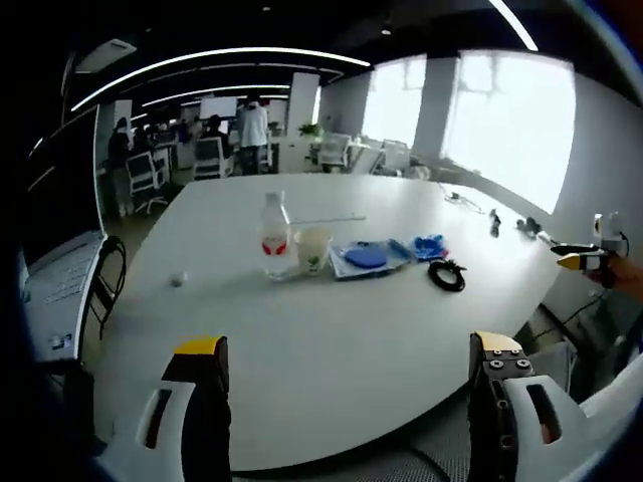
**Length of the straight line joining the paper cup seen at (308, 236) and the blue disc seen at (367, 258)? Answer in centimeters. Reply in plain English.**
roughly 15.0 cm

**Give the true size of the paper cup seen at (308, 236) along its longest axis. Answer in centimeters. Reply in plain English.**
Looks like 9.5 cm.

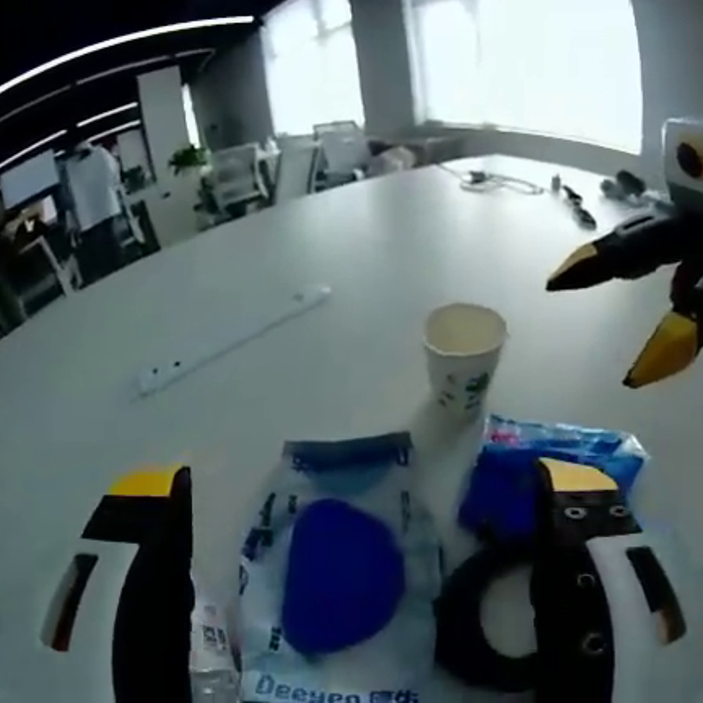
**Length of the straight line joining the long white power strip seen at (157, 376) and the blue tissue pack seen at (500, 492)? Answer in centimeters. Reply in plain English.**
roughly 39.3 cm

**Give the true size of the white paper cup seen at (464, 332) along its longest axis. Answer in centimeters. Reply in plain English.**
Looks like 9.1 cm.

